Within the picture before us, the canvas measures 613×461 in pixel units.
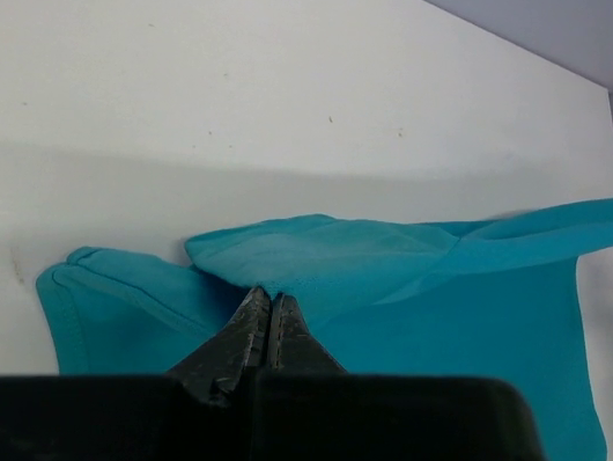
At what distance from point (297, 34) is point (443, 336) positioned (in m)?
0.28

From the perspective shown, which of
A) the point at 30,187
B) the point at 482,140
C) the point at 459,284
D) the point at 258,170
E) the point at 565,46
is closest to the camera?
the point at 30,187

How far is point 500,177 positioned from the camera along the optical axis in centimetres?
50.8

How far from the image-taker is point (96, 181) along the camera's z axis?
0.801 ft

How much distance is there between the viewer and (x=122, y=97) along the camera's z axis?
0.26 m

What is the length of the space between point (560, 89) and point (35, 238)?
0.67m

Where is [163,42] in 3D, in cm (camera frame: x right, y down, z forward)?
(-8.9, -11.6, 28.3)

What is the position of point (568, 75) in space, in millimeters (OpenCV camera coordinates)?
(374, -220, 668)

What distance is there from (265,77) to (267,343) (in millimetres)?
264

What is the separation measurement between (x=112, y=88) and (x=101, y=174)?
0.05 metres

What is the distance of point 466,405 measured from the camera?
32 millimetres

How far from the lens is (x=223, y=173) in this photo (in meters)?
0.29

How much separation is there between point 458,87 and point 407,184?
5.84 inches

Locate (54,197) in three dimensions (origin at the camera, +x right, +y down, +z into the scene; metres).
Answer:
(-0.130, -0.017, 0.230)

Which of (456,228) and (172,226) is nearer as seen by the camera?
(172,226)

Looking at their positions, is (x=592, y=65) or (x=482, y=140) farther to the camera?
(x=592, y=65)

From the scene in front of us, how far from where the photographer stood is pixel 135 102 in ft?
0.87

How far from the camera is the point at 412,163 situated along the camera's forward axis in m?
0.42

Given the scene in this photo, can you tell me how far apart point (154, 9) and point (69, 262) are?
16.5cm

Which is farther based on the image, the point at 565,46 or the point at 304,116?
the point at 565,46

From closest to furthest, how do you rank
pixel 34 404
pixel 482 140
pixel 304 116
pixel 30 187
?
pixel 34 404 → pixel 30 187 → pixel 304 116 → pixel 482 140

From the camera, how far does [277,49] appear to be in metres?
0.34

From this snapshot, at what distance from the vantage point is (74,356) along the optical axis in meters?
0.22
